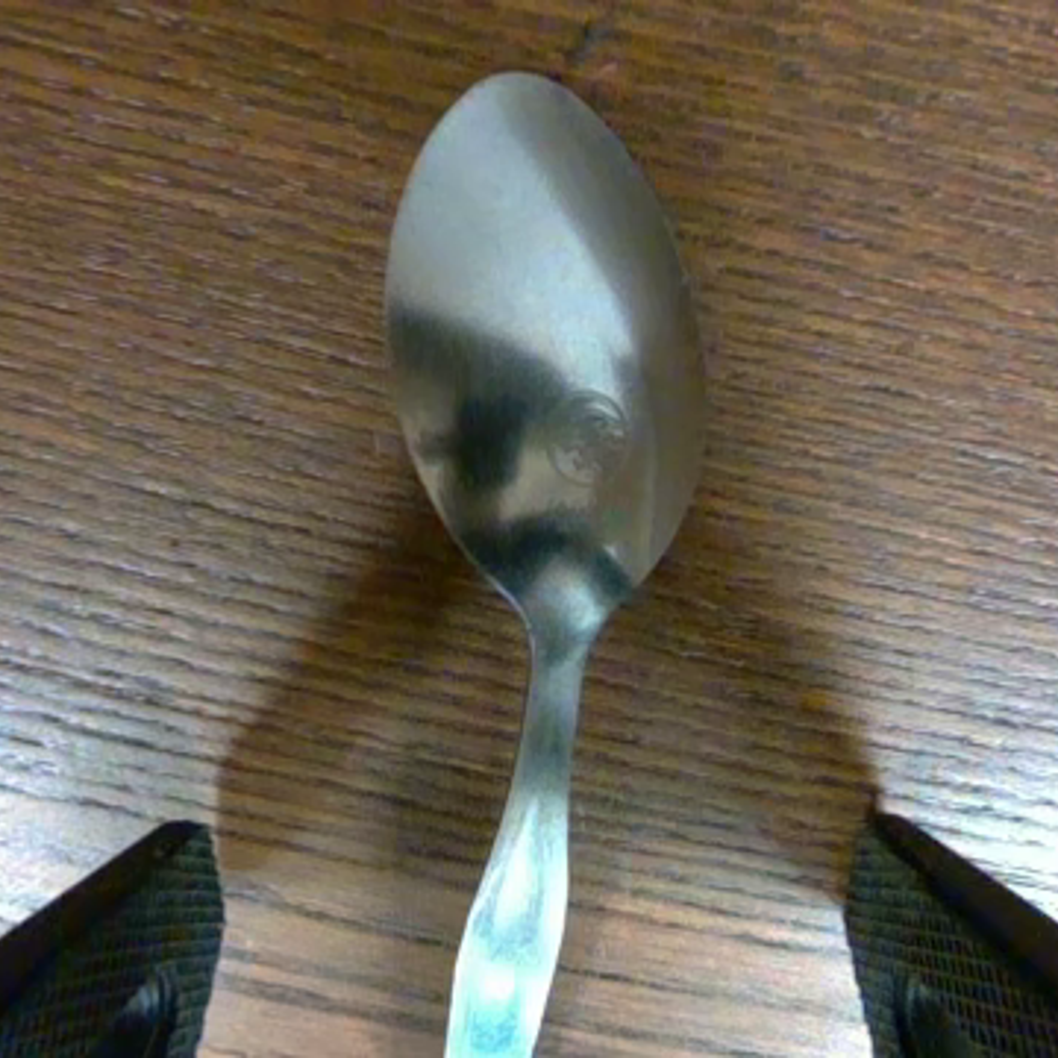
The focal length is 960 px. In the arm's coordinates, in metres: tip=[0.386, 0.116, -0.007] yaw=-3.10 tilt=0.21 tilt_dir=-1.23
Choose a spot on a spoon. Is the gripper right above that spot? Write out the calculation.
Spoon: pixel (542, 307)
Going straight down, the gripper lands at: (531, 859)
Gap right in the picture ~ 0.000 m
Gap up in the picture ~ 0.054 m
Picture right, in the arm's axes = (cos(yaw), sin(yaw)) = (cos(-3.10), sin(-3.10)) = (-0.999, -0.042)
Picture up, in the arm's axes = (-sin(yaw), cos(yaw)) = (0.042, -0.999)
Move = gap right * picture right + gap up * picture up = 0.000 * (-0.999, -0.042) + 0.054 * (0.042, -0.999) = (0.002, -0.054) m
New position = tip + move = (0.386, 0.116) + (0.002, -0.054) = (0.388, 0.062) m
Distance to move = sqrt(0.002**2 + (-0.054)**2) = 0.054 m
Lined up (within 0.02 m)? 0.054 >= 0.02, so no
